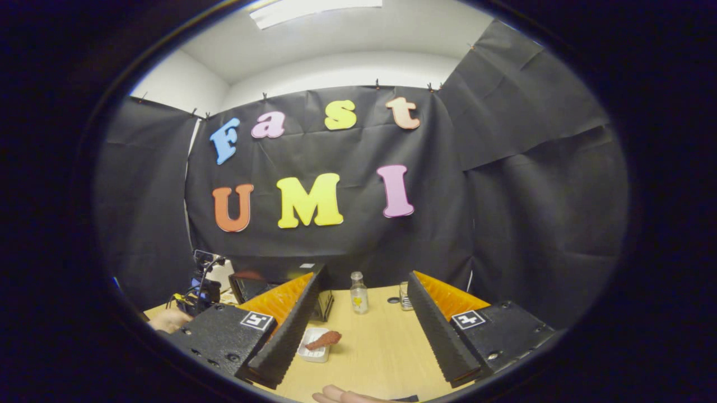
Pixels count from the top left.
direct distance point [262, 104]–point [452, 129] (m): 1.370
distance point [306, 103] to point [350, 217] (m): 0.939
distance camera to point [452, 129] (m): 0.993
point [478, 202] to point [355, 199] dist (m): 0.671
